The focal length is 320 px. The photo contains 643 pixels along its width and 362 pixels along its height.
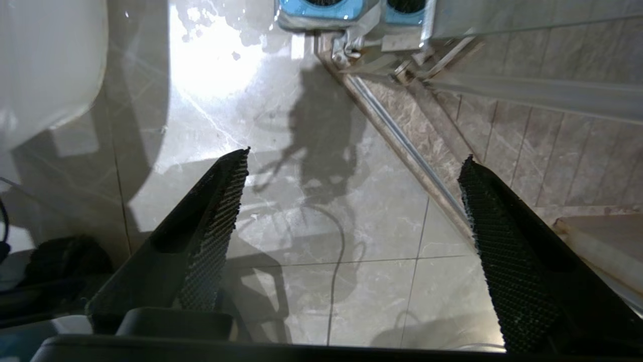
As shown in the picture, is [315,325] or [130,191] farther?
[315,325]

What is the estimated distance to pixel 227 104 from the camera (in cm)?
55.3

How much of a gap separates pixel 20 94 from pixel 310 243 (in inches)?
19.73

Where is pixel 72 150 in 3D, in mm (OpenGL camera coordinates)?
(-417, 47, -535)

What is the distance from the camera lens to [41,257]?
48.9cm

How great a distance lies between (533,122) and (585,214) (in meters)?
0.283

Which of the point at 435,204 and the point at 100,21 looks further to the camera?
the point at 435,204

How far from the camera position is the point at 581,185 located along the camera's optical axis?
70.9cm

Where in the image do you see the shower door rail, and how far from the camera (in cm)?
(401, 135), 58.9 cm

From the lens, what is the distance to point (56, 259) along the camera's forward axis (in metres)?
0.487

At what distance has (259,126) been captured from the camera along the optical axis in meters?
0.578

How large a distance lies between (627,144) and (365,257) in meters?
0.621

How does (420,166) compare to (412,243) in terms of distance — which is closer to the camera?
(420,166)

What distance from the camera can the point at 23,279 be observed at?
451 mm

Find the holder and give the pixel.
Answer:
[322,7]

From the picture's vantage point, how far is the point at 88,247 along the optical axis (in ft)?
1.792

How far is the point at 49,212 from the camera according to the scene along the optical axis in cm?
56.6

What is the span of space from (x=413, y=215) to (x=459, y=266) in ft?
0.619

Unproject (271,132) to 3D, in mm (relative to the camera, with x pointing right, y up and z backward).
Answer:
(-92, 82, -586)
